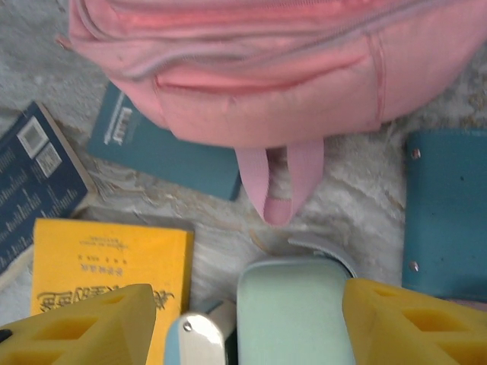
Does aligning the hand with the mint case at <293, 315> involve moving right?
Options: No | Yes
Yes
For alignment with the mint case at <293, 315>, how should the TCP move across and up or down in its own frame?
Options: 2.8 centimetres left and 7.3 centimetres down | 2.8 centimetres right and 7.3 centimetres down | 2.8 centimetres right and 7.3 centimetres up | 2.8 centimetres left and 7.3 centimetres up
2.8 centimetres right and 7.3 centimetres down
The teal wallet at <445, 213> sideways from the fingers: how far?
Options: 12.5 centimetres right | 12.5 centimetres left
12.5 centimetres right
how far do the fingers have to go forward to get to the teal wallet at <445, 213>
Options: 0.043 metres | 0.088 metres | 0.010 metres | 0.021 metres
0.088 metres
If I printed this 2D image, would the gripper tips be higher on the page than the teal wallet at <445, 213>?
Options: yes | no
no
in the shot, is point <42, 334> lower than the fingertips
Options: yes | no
yes
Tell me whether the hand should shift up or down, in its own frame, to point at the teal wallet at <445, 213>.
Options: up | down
down
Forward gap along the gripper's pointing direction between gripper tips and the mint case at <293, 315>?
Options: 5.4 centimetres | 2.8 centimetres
5.4 centimetres
